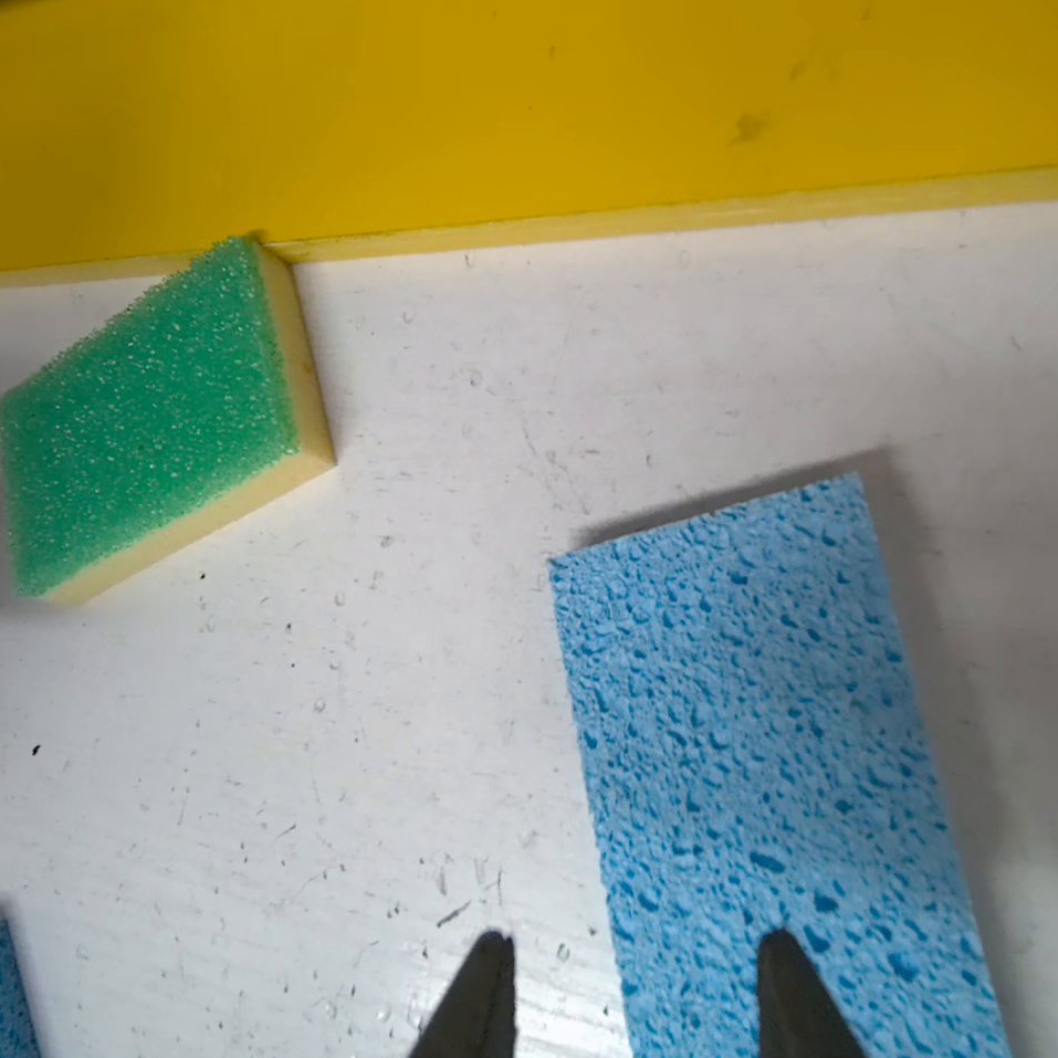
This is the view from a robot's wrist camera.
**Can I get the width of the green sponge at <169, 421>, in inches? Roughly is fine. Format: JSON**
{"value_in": 3}

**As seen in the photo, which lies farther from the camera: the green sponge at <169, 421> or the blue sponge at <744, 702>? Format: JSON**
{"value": "green sponge"}

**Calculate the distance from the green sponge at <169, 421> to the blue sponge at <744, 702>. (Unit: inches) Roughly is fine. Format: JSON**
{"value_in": 7}

